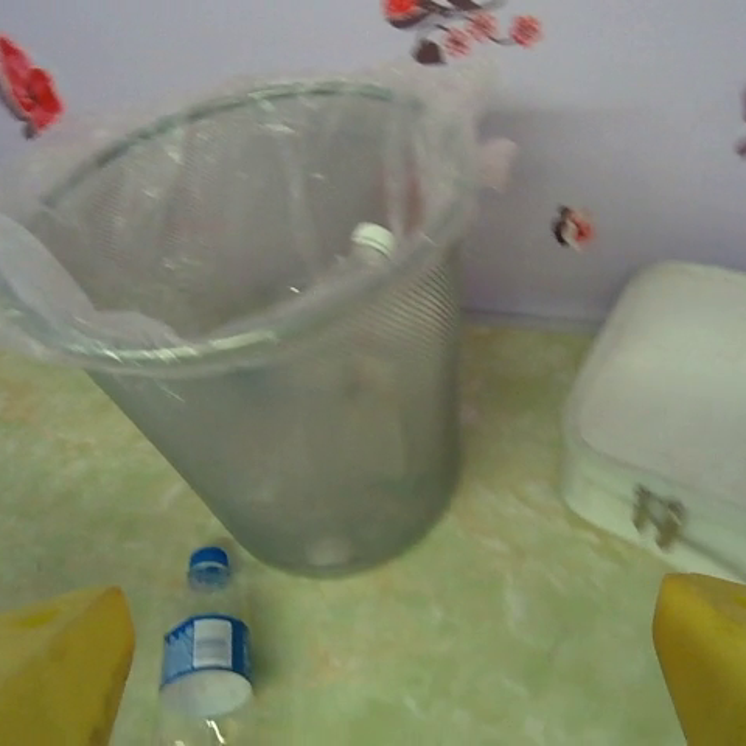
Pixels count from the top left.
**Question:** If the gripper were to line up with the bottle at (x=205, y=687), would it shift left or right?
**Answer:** left

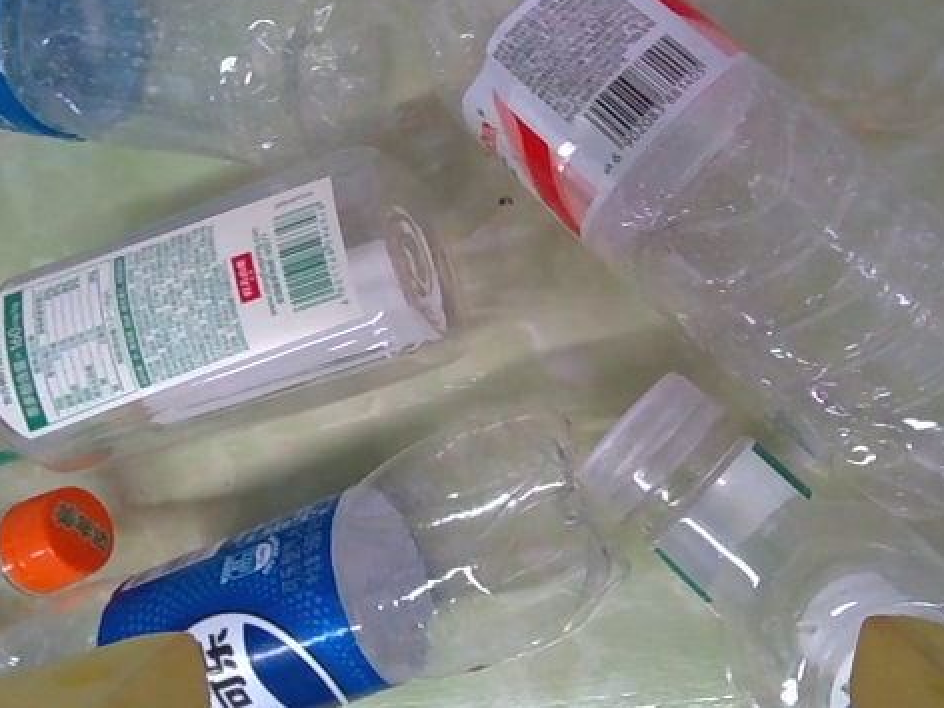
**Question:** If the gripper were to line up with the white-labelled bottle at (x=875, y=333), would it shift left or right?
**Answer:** right

